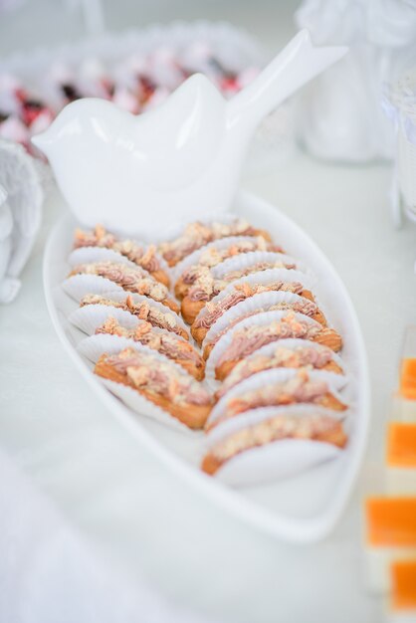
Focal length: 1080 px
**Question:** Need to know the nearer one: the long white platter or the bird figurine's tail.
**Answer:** The long white platter is nearer.

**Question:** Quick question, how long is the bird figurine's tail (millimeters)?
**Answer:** 95 millimeters.

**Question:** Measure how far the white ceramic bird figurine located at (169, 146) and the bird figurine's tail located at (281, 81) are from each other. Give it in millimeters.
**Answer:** ~87 millimeters

